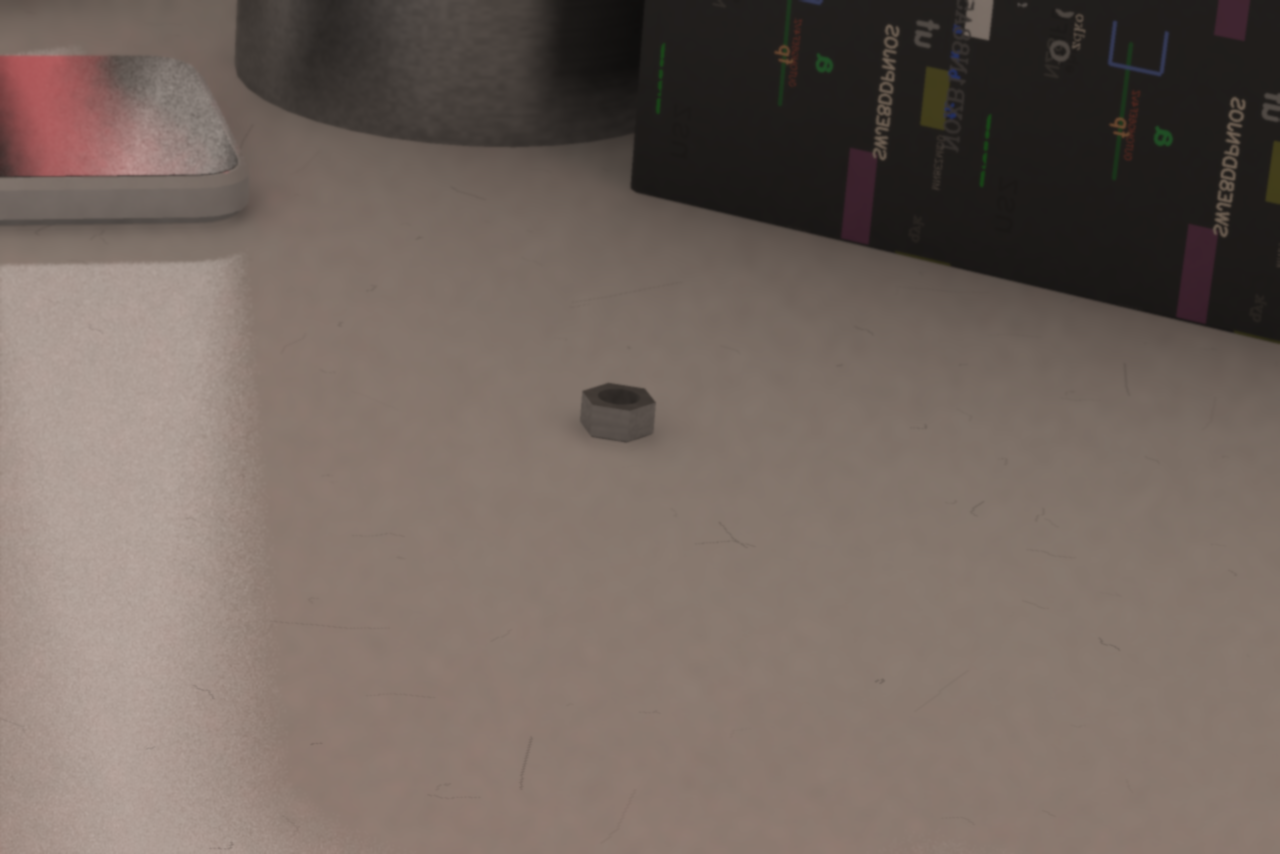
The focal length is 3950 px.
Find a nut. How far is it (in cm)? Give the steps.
Location: (617, 412)
Endpoints: (581, 409), (654, 415)
Apparent size = √((654 - 581)² + (415 - 409)²) = 73 px
Actual size ≈ 1.1 cm
Distance from the camera = focal length × actual size / apparent size = 3950 × 1.1 / 73 = 59.5 cm
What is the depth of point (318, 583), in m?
0.519
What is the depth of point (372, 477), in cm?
55.3
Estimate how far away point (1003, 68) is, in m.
0.638
